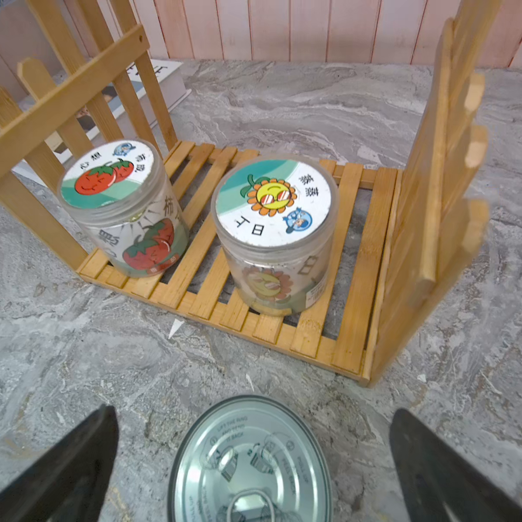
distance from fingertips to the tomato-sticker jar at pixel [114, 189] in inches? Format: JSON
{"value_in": 7.4}
